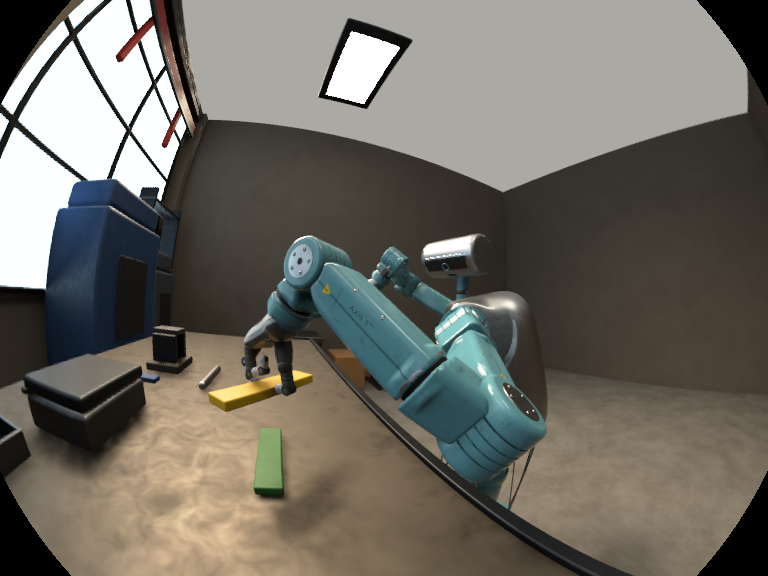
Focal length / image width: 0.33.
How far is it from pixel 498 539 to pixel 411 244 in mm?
4362

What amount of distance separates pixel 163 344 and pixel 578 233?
5.501 m

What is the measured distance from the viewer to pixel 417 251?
174.91 inches

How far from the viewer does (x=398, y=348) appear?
226mm

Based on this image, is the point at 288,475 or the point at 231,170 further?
the point at 231,170

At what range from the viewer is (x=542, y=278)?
450.8 centimetres

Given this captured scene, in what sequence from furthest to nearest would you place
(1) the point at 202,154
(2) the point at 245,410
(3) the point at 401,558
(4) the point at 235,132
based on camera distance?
(4) the point at 235,132
(1) the point at 202,154
(2) the point at 245,410
(3) the point at 401,558

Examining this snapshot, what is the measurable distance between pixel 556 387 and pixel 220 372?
396.9cm

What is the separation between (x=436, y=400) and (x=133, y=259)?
2.225m

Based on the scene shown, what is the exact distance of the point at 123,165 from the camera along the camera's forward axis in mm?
1383

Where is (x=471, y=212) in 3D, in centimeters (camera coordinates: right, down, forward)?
(184.8, -159.5, 504.0)

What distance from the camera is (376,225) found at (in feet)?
13.601

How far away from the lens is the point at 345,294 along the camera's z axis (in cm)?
26.0

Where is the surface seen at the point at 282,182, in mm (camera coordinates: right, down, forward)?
(-1574, -1637, 3532)

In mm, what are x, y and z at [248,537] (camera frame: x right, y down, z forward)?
(-159, 294, 167)

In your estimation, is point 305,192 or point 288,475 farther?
point 305,192

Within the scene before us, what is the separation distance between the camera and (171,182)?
103.92 inches

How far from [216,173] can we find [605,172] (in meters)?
6.597

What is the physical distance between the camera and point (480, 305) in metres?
0.566

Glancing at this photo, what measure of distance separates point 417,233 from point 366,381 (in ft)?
8.660

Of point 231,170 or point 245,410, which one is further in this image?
point 231,170

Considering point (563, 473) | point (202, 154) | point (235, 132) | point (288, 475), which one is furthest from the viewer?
point (235, 132)

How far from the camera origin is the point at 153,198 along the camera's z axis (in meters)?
1.844
